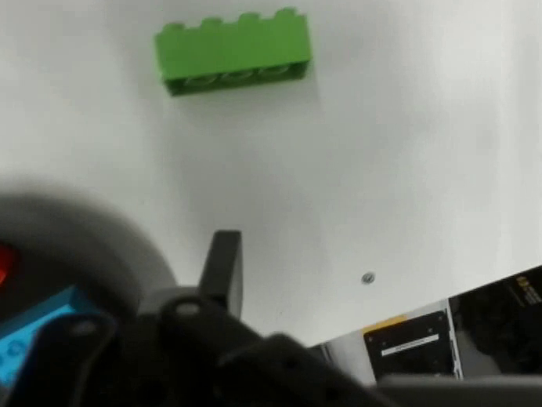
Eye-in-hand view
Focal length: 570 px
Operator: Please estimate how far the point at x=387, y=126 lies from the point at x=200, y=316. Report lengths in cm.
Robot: Approximately 19.9 centimeters
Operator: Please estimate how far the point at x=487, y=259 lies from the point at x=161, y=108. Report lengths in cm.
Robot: Approximately 20.1 centimeters
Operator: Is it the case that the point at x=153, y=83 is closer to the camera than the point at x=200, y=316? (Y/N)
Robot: N
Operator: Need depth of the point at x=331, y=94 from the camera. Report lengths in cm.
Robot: Approximately 27.7 centimeters
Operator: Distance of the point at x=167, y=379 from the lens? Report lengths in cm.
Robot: Approximately 11.3 centimeters
